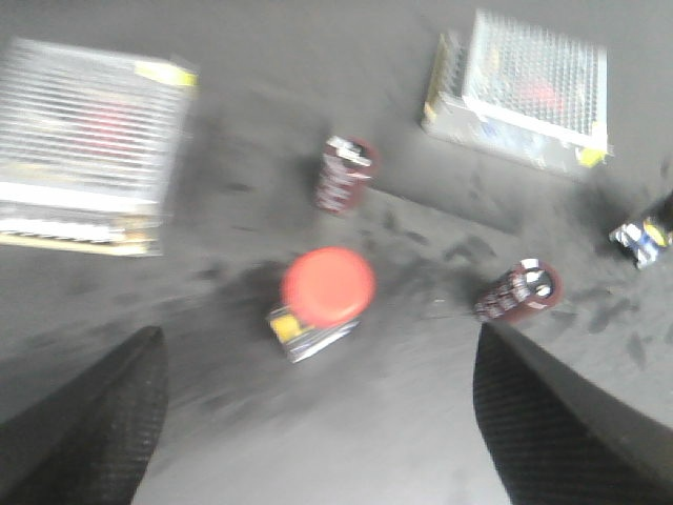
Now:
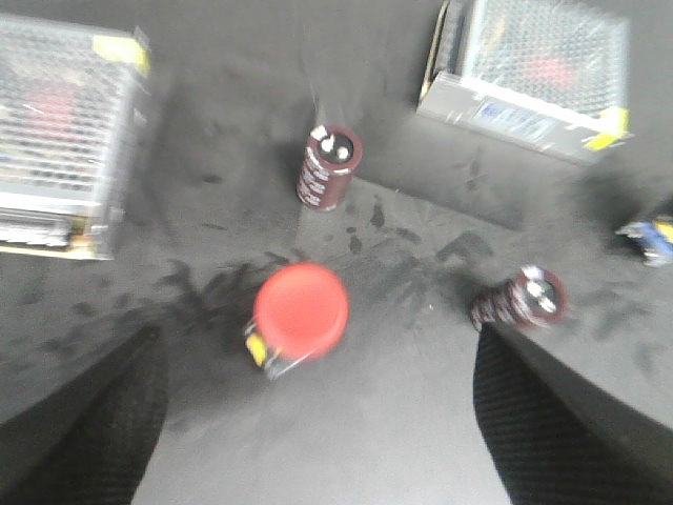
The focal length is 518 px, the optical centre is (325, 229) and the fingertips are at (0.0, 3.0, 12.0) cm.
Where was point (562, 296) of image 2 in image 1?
[557, 283]
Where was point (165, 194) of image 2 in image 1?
[200, 200]
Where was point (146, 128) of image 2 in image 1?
[183, 142]
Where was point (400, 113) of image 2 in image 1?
[407, 132]
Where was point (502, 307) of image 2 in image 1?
[503, 296]
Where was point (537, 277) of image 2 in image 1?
[535, 266]
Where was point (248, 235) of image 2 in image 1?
[274, 236]
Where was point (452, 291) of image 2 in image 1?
[458, 287]
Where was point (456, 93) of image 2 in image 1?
[460, 114]
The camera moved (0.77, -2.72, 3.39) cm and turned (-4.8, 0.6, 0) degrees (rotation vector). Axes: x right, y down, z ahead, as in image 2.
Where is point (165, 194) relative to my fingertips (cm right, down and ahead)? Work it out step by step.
Same point in image 1: (200, 200)
Lens distortion: small
Without the rotation = (200, 200) rotated by (4.8, -0.6, 0) degrees = (193, 156)
Parallax in y = 156 - 194 = -38 px
Pixels from centre = 156 - 229 = -73 px
Depth = (focal length * move down - pixels from centre * move ahead) / parallax = (518 * (-2.72) - (-73) * 3.39) / (-38) = (-1408.96 - (-247.47)) / (-38) = -1161.49 / (-38) = 30.6 cm
Right of the camera = (x - centre x) * depth / focal length = (165 - 325) * 30.6 / 518 = -9.5 cm
Down from the camera = (y - centre y) * depth / focal length = (194 - 229) * 30.6 / 518 = -2.1 cm
Offset = (right, down, depth) - fingertips = (-9.5, -2.1, 30.6) - (0.0, 3.0, 12.0) = (-9.5, -5.1, 18.6) cm
Between the fingers? no
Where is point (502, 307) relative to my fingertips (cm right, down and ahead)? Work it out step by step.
Same point in image 1: (503, 296)
Lens distortion: small
Without the rotation = (503, 296) rotated by (4.8, -0.6, 0) degrees = (496, 252)
Parallax in y = 252 - 307 = -55 px
Pixels from centre = 252 - 229 = 23 px
Depth = (focal length * move down - pixels from centre * move ahead) / parallax = (518 * (-2.72) - 23 * 3.39) / (-55) = (-1408.96 - 77.97) / (-55) = -1486.93 / (-55) = 27.0 cm
Right of the camera = (x - centre x) * depth / focal length = (502 - 325) * 27.0 / 518 = 9.2 cm
Down from the camera = (y - centre y) * depth / focal length = (307 - 229) * 27.0 / 518 = 4.1 cm
Offset = (right, down, depth) - fingertips = (9.2, 4.1, 27.0) - (0.0, 3.0, 12.0) = (9.2, 1.1, 15.0) cm
Between the fingers? no
